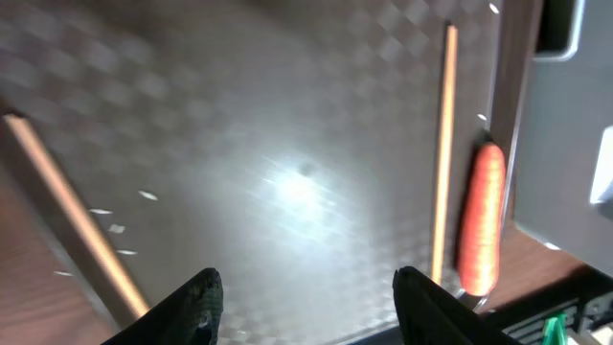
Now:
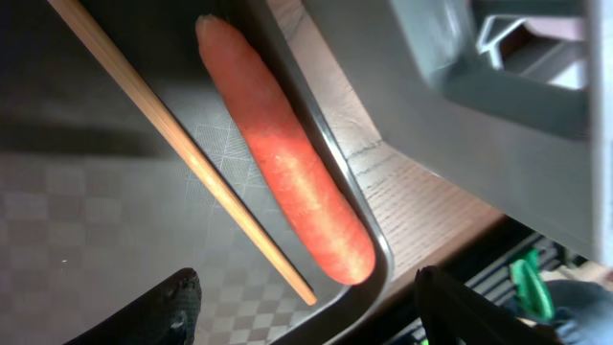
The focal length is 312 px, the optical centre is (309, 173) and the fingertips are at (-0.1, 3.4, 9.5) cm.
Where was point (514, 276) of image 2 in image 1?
[546, 329]
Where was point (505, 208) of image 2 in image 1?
[595, 263]
